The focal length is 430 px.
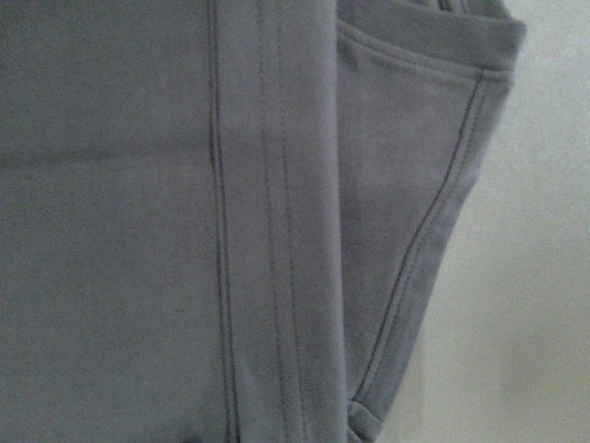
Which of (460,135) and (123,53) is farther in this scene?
(460,135)

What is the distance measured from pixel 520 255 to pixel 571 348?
4.6 centimetres

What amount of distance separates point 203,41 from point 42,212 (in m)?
0.074

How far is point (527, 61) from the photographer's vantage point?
0.541 feet

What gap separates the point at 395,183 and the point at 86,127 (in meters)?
0.105

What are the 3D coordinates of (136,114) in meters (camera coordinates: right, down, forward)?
(-0.051, -0.033, 0.136)

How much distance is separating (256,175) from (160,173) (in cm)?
3.1

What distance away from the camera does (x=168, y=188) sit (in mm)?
138

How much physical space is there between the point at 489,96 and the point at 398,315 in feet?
0.288

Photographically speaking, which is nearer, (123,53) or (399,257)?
(123,53)

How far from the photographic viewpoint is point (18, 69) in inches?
5.09

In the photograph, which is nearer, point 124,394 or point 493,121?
point 124,394

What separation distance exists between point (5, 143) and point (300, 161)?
0.300 ft

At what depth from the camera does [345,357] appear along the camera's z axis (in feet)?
0.498

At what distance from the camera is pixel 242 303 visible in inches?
5.63

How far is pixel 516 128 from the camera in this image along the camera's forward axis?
0.541ft

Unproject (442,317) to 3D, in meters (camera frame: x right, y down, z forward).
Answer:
(0.055, 0.037, 0.161)

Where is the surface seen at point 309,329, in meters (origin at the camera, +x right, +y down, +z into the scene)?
(0.005, 0.038, 0.147)

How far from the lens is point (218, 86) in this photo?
14.0 cm

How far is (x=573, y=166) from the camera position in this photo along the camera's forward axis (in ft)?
0.558

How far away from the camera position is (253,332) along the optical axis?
5.67 inches
